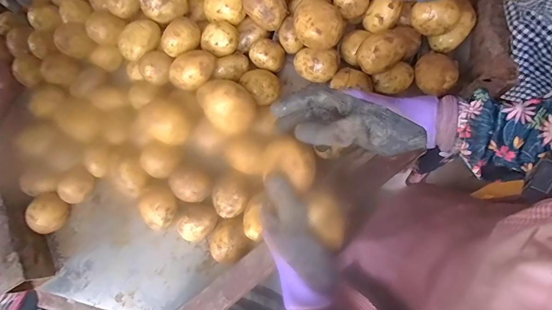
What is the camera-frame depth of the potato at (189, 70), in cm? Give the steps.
Opposite edges: (169, 69), (214, 69)
Physical size across the view ≈ 6.7 cm
Size in the image = 214 - 169 = 45 px
Focal length ≈ 330 px
Depth = focal length * physical size / size in the image = 330 * 6.7 / 45 = 49.1 cm
